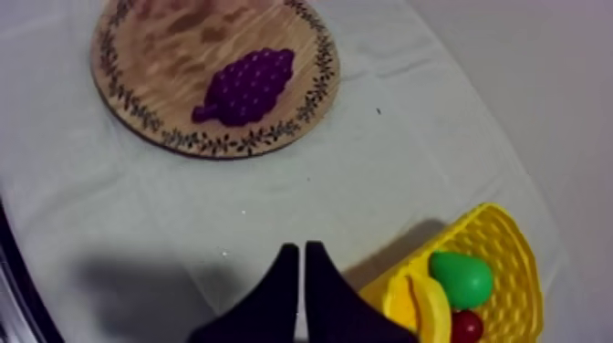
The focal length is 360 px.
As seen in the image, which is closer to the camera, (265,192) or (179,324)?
(179,324)

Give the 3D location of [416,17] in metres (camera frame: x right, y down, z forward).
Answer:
(0.173, -0.269, 0.556)

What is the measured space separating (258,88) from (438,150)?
0.26 meters

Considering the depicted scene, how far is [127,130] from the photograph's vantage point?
0.32 metres

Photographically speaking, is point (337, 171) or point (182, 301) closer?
point (182, 301)

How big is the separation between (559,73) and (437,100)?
0.23 m

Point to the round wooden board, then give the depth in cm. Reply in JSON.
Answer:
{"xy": [164, 46], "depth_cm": 36.3}

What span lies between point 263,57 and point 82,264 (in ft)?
0.88

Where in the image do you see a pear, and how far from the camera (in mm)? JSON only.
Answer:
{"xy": [460, 279], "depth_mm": 353}

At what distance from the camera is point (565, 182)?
52.6cm

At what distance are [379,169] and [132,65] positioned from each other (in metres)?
0.31

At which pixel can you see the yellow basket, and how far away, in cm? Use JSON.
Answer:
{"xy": [511, 236], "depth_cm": 35.6}

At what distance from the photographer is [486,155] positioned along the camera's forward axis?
1.636 ft

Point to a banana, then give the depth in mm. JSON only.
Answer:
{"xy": [425, 305], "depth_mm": 337}

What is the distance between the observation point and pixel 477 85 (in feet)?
1.82

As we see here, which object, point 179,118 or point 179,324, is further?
point 179,118

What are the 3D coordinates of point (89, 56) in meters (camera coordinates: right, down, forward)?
(-0.255, -0.131, 0.323)

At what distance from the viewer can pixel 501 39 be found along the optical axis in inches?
20.42

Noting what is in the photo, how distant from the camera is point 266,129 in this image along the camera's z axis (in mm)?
364

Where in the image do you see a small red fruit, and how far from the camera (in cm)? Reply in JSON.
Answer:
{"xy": [468, 325], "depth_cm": 34.6}

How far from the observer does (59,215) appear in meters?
0.27

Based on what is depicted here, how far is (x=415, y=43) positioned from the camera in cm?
52.6
